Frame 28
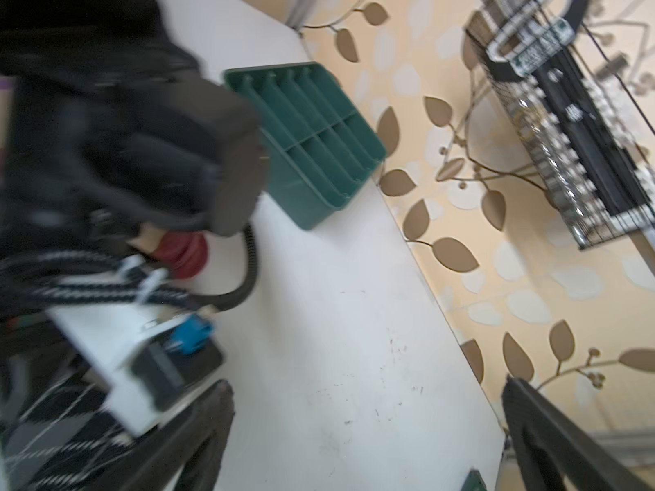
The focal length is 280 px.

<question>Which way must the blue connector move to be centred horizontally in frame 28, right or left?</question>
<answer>right</answer>
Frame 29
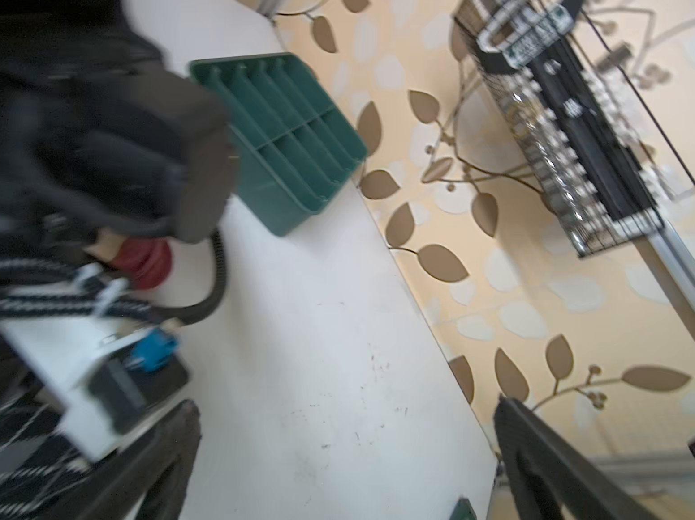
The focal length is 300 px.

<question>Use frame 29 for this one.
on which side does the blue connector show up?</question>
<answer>left</answer>
